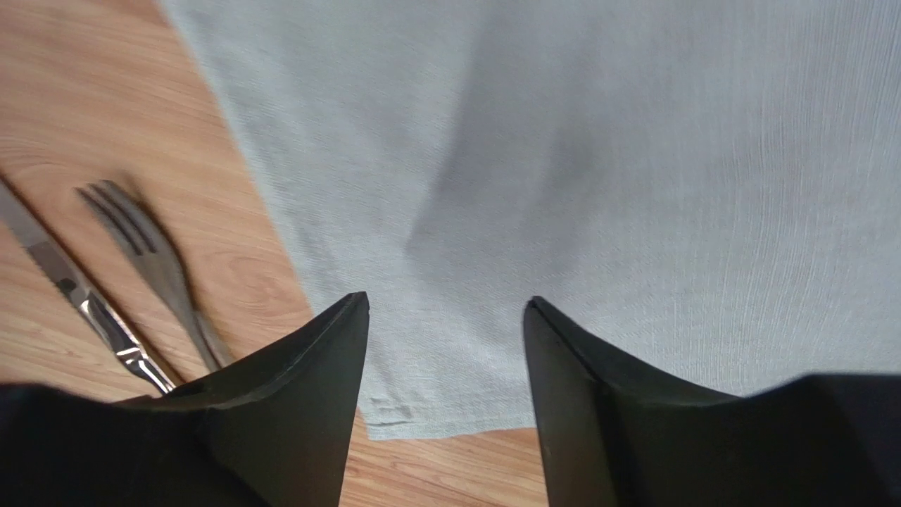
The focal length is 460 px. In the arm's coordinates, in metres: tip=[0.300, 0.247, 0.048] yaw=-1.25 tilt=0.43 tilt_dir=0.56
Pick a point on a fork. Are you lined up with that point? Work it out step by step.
Fork: pixel (136, 233)
Going straight down, the gripper lands at: (453, 256)
Offset right in the image ≈ -0.133 m
Offset up in the image ≈ 0.007 m
Image right, in the arm's axes = (cos(yaw), sin(yaw)) = (cos(-1.25), sin(-1.25)) = (0.315, -0.949)
Image up, in the arm's axes = (-sin(yaw), cos(yaw)) = (0.949, 0.315)
Move = offset right · image right + offset up · image up = -0.133 · (0.315, -0.949) + 0.007 · (0.949, 0.315) = (-0.035, 0.128) m
Target = tip + move = (0.300, 0.247) + (-0.035, 0.128) = (0.265, 0.375) m
Distance to move = √((-0.035)² + 0.128²) = 0.133 m
Lined up (within 0.02 m)? 0.133 ≥ 0.02, so no
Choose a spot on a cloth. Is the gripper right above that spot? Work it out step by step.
Cloth: pixel (621, 157)
Going straight down, the gripper lands at: (453, 256)
Offset right in the image ≈ 0.058 m
Offset up in the image ≈ 0.041 m
Image right, in the arm's axes = (cos(yaw), sin(yaw)) = (cos(-1.25), sin(-1.25)) = (0.315, -0.949)
Image up, in the arm's axes = (-sin(yaw), cos(yaw)) = (0.949, 0.315)
Move = offset right · image right + offset up · image up = 0.058 · (0.315, -0.949) + 0.041 · (0.949, 0.315) = (0.057, -0.042) m
Target = tip + move = (0.300, 0.247) + (0.057, -0.042) = (0.357, 0.205) m
Distance to move = √(0.057² + (-0.042)²) = 0.071 m
Lined up (within 0.02 m)? 0.071 ≥ 0.02, so no
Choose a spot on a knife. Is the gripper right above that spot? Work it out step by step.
Knife: pixel (139, 358)
Going straight down, the gripper lands at: (453, 256)
Offset right in the image ≈ -0.158 m
Offset up in the image ≈ -0.063 m
Image right, in the arm's axes = (cos(yaw), sin(yaw)) = (cos(-1.25), sin(-1.25)) = (0.315, -0.949)
Image up, in the arm's axes = (-sin(yaw), cos(yaw)) = (0.949, 0.315)
Move = offset right · image right + offset up · image up = -0.158 · (0.315, -0.949) + (-0.063) · (0.949, 0.315) = (-0.110, 0.130) m
Target = tip + move = (0.300, 0.247) + (-0.110, 0.130) = (0.190, 0.377) m
Distance to move = √((-0.110)² + 0.130²) = 0.170 m
Lined up (within 0.02 m)? 0.170 ≥ 0.02, so no
